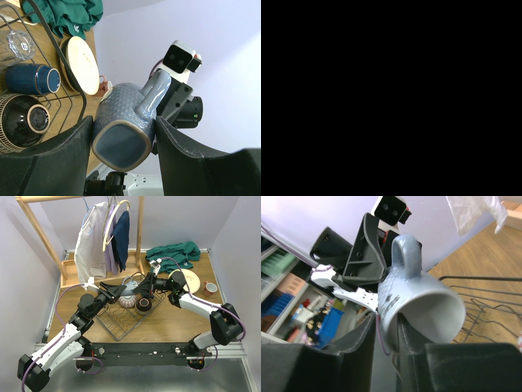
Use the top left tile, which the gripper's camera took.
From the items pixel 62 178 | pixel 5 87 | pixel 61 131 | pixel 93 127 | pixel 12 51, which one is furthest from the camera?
pixel 61 131

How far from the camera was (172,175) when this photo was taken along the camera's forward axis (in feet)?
0.283

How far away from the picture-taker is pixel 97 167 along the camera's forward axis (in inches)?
26.23

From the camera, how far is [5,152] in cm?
26.8

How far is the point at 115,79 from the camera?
0.869 meters

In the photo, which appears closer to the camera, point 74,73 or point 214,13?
point 74,73

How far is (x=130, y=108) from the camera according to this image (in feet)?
0.428

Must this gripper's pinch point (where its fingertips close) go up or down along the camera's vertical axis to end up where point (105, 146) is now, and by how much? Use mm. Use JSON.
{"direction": "down", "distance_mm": 18}

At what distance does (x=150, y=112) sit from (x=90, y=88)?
48.8 cm

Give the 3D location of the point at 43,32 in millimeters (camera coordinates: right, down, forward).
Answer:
(-259, -198, 461)

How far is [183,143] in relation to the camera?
0.084 meters

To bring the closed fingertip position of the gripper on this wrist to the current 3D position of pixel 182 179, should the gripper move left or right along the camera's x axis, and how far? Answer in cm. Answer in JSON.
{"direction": "right", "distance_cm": 2.9}

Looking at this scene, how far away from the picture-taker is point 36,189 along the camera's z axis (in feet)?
0.202

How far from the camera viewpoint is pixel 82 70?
21.93 inches

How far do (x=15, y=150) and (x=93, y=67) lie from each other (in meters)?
0.440

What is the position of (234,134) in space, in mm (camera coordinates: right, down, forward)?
(488, 163, 744)

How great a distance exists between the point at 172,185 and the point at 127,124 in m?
0.049

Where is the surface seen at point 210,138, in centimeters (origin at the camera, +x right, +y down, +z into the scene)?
(38.0, 18.3, 76.6)

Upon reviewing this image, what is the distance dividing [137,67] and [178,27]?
29.2 centimetres

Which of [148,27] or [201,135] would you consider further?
[148,27]

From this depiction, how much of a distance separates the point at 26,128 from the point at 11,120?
25 mm

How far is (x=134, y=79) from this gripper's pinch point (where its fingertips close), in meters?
0.711

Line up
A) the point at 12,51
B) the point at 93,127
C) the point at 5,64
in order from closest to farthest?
the point at 93,127 → the point at 12,51 → the point at 5,64

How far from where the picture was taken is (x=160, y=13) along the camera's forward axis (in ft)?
2.726

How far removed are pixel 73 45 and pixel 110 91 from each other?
444mm

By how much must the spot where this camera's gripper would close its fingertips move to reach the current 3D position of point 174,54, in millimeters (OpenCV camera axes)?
(78, -94, 118)
